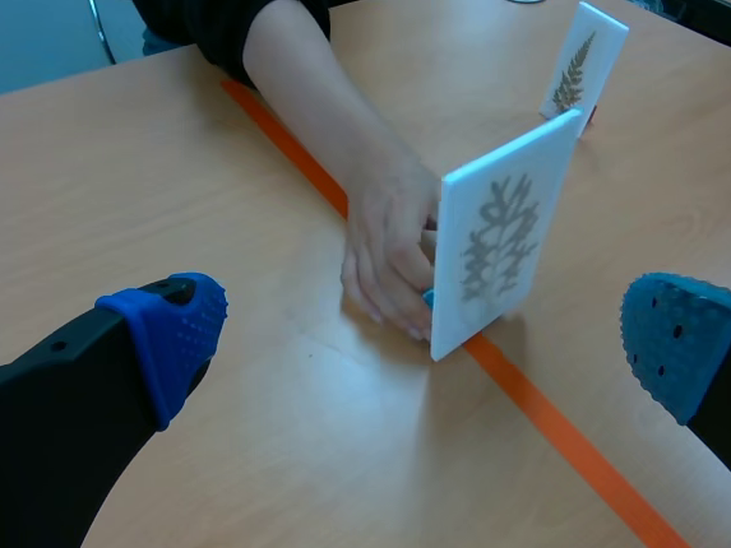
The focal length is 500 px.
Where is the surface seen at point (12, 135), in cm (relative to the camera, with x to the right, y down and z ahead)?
(-33.5, -13.2, 48.4)

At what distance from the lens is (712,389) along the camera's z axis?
0.083m

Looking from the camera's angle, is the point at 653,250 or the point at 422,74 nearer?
the point at 653,250

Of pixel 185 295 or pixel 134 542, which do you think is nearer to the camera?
pixel 185 295

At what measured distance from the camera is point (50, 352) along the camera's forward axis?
2.91 inches

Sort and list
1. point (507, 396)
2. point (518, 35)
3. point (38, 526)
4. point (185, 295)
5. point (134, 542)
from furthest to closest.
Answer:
1. point (518, 35)
2. point (507, 396)
3. point (134, 542)
4. point (185, 295)
5. point (38, 526)

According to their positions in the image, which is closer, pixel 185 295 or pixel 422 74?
pixel 185 295

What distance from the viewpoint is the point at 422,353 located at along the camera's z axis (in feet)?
1.124

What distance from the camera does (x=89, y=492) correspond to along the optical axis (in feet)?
0.255

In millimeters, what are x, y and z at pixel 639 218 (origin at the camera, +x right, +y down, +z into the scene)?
(242, -49, 432)

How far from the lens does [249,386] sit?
326 millimetres

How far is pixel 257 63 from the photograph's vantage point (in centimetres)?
44.6

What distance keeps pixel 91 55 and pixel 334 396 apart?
38.13 inches

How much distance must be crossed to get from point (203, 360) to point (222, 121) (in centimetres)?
45.1

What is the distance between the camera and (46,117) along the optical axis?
19.82 inches

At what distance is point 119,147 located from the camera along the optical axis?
477mm

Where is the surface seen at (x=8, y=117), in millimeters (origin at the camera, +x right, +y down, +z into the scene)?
(-351, -154, 502)

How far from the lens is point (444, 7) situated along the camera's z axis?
690 millimetres

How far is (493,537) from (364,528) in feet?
0.232

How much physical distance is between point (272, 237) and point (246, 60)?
0.586 ft

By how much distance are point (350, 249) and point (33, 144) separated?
13.15 inches

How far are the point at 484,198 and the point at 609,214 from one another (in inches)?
9.84

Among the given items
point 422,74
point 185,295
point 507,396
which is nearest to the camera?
point 185,295
